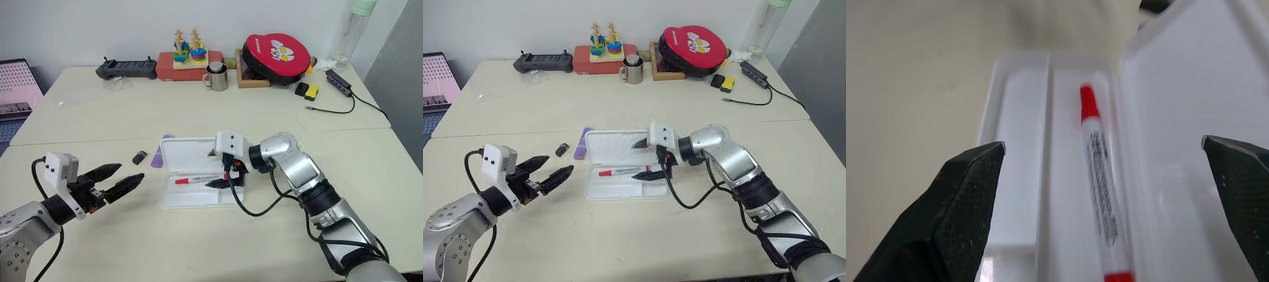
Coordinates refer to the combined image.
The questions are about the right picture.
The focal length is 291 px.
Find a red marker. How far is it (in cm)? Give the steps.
Pixel: (1099, 183)
Edge pixels: (1090, 190), (1113, 186)
Apparent size = sqrt((1113 - 1090)^2 + (190 - 186)^2) = 23 px
True size: about 1.4 cm
Distance = focal length * true size / apparent size = 291 * 1.4 / 23 = 17.7 cm
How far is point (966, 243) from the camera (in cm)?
6.8
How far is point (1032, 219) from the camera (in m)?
0.159
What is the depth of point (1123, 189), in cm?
16.8
